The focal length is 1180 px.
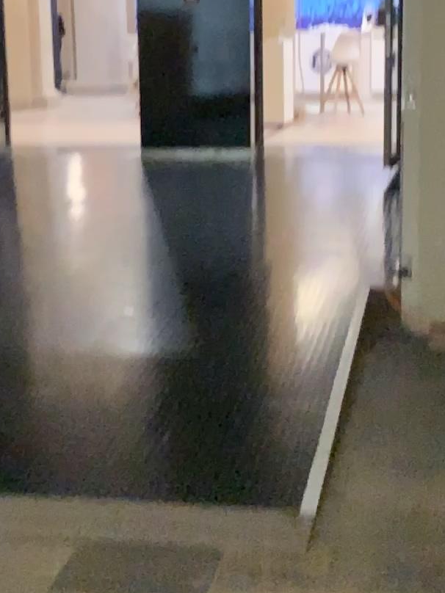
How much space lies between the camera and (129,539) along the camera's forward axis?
3528 mm

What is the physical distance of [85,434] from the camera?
4.17m

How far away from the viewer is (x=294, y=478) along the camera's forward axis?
377 cm

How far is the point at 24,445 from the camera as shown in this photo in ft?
13.6

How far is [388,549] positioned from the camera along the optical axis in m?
3.52

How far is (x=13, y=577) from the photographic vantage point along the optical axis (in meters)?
3.29

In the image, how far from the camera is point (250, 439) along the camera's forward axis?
4.05 meters
